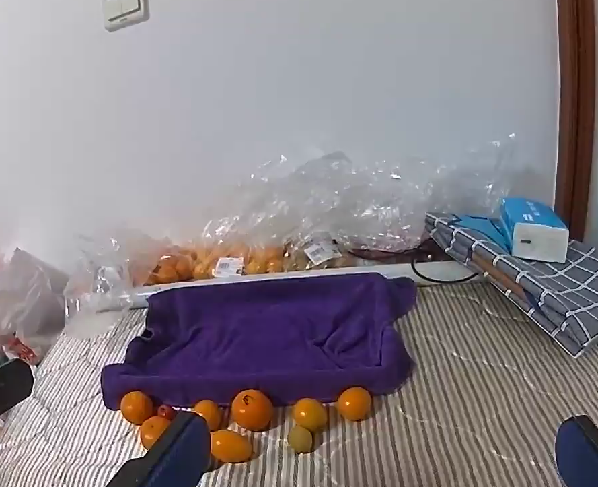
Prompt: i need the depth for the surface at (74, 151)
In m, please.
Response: 0.735m

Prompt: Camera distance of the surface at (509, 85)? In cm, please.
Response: 64.8cm

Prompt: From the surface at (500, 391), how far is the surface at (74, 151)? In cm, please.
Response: 83.3cm

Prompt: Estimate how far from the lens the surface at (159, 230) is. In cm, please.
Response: 79.3cm

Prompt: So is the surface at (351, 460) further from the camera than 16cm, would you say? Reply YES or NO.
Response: YES

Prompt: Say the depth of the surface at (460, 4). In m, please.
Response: 0.601m

